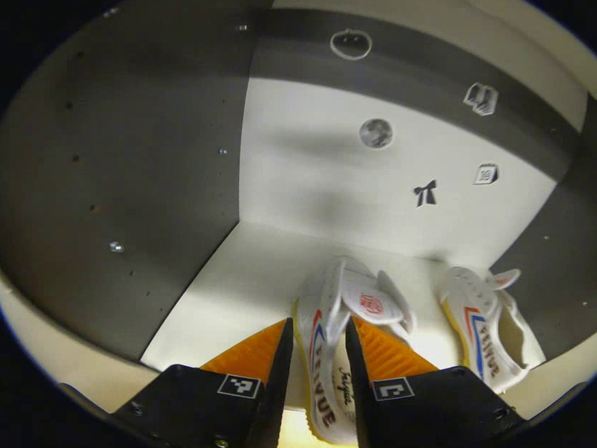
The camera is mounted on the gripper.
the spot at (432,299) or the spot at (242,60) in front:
spot at (242,60)
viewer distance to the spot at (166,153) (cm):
12.9
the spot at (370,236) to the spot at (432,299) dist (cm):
14.1
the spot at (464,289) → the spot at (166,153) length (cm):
32.3
